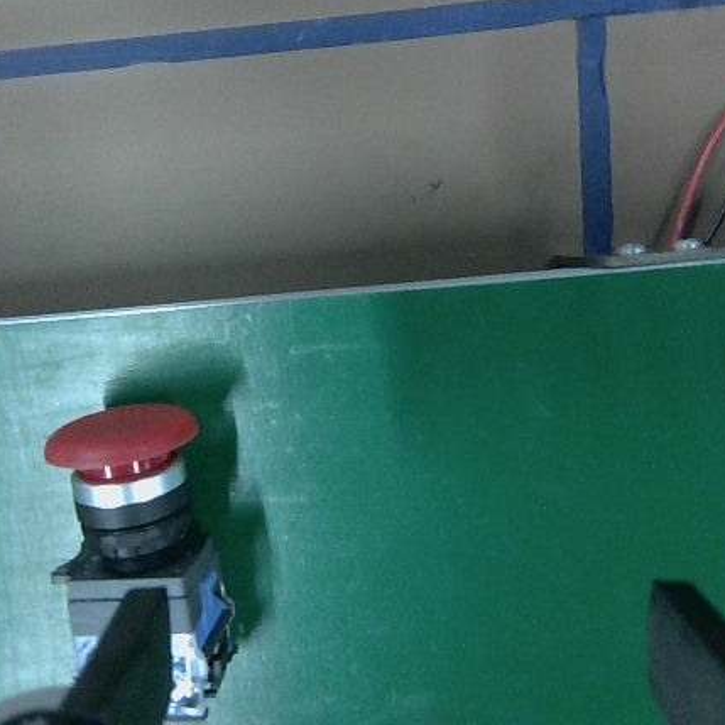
Depth of the red button from the viewer? A rough figure will do. around 20 centimeters
I'd like the real length of the red button, please. A rough figure will do. around 4 centimeters
